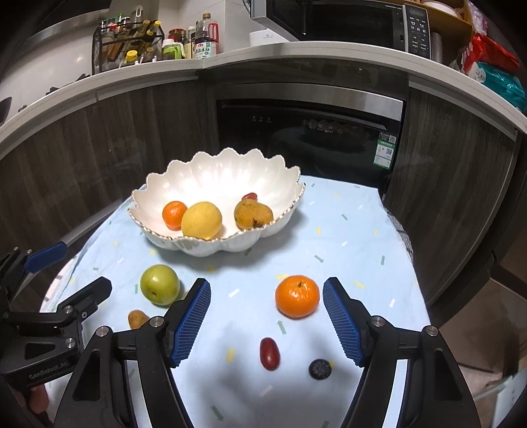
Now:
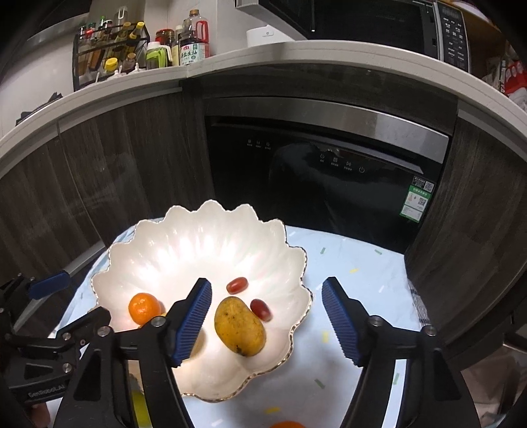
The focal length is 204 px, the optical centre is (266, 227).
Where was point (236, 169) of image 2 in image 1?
[242, 142]
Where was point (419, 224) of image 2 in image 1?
[390, 170]
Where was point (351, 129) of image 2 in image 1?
[331, 102]
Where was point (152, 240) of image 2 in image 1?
[182, 173]
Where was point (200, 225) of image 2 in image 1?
[219, 162]
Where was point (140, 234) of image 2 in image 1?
[172, 169]
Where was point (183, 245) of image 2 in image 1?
[205, 179]
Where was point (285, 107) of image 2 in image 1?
[282, 90]
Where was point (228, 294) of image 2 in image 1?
hidden
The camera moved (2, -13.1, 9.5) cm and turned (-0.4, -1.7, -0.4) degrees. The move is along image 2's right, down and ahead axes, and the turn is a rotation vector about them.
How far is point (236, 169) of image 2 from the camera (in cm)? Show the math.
In image 1: (242, 142)
Lens distortion: too large to triangulate
Depth by eye ≈ 54.3 cm
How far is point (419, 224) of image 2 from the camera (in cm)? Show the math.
In image 1: (390, 170)
Lens distortion: too large to triangulate
Depth by eye ≈ 30.8 cm
